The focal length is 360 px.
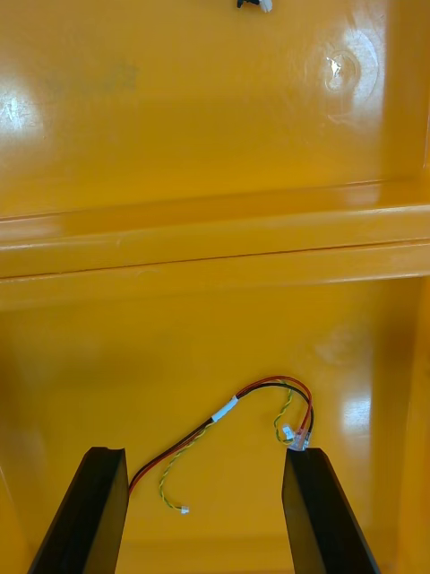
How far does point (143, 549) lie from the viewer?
290 millimetres

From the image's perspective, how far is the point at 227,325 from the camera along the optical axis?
0.740ft

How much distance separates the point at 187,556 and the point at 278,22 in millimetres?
378

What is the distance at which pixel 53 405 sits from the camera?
247mm

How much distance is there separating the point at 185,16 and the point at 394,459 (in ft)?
1.023

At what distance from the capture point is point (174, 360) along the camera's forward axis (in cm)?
23.4

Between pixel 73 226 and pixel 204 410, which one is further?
pixel 204 410

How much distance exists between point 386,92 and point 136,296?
0.165 meters

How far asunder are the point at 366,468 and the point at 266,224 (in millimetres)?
221

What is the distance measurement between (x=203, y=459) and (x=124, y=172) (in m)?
0.206

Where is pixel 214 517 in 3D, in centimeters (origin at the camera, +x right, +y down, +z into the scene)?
(0.6, 18.2, 27.7)

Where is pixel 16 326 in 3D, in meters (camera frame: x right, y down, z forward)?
(-0.124, 0.026, 0.229)

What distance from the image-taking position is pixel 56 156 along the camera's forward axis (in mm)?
196

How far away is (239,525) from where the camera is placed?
27.9 cm

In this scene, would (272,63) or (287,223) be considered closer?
(287,223)

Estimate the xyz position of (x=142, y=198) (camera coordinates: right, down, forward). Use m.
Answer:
(-0.037, -0.050, 0.202)

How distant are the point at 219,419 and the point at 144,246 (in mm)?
153

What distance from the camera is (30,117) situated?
7.46 inches

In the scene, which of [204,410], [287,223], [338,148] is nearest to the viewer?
[287,223]

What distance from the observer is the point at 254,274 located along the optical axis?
0.487 ft

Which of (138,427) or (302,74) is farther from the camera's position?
(138,427)

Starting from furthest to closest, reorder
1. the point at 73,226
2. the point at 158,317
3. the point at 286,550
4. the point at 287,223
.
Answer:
the point at 286,550 → the point at 158,317 → the point at 73,226 → the point at 287,223

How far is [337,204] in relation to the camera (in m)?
0.156
